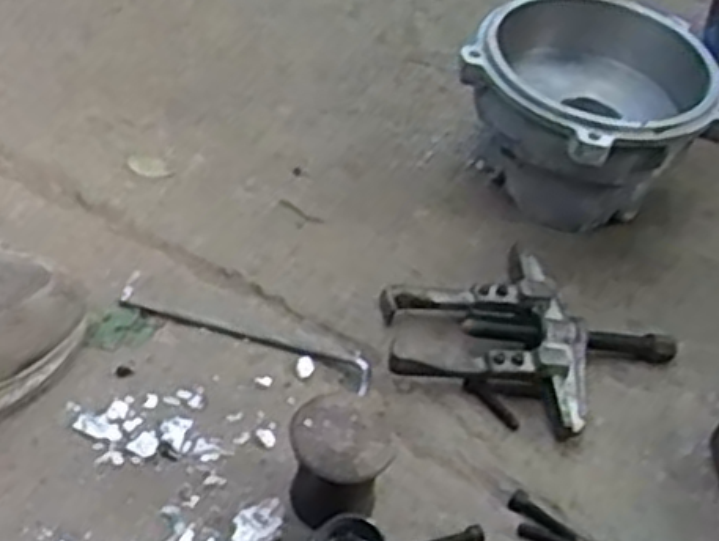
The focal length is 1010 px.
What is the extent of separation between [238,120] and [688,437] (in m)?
0.448

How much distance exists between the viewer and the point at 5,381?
0.606 m

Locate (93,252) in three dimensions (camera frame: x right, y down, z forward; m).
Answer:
(-0.194, -0.013, 0.729)

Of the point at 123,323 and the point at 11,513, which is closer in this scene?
the point at 11,513

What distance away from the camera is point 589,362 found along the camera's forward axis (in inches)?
27.60

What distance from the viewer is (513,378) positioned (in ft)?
2.169

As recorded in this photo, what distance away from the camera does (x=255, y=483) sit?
607 millimetres

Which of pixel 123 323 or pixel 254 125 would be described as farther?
pixel 254 125

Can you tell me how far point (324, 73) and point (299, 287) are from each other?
0.308 meters

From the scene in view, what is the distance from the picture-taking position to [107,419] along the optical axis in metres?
0.626

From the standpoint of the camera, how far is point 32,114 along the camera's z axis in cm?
85.1

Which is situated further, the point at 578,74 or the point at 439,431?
the point at 578,74

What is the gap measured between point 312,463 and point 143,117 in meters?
0.422

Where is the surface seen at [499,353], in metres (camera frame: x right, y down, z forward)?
(0.090, 0.054, 0.659)

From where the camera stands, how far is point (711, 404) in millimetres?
680

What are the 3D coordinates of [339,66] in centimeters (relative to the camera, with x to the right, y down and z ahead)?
(-2.0, -19.3, 96.3)

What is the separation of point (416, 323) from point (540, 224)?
158 mm

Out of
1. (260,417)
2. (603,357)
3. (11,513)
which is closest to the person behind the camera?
(11,513)

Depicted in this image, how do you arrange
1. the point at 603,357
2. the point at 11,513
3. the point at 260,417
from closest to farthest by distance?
the point at 11,513, the point at 260,417, the point at 603,357

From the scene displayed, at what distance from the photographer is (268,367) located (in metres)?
0.666

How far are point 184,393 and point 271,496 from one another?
9.9cm

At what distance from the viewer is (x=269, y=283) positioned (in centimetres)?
72.3

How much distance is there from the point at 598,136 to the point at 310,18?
42.2 centimetres
